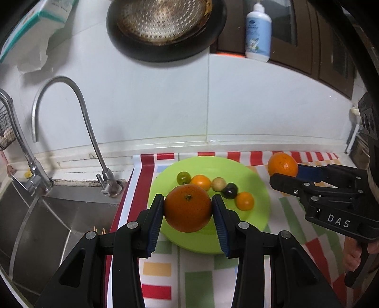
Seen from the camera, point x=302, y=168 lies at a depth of 0.139 m.
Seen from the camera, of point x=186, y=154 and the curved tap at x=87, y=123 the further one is point x=186, y=154.
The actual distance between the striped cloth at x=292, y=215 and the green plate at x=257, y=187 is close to 0.096 m.
